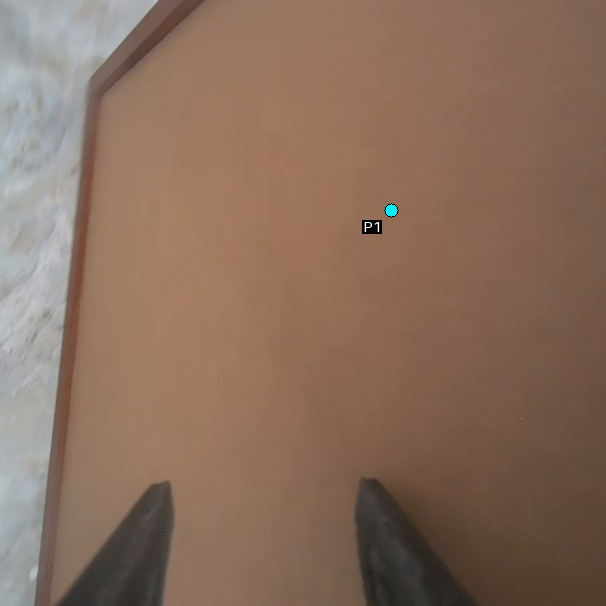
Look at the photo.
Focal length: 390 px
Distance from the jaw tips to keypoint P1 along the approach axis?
Approximately 31 mm.
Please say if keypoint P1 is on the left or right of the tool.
For keypoint P1, it's right.
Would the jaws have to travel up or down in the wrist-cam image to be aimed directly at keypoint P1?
I'd say up.
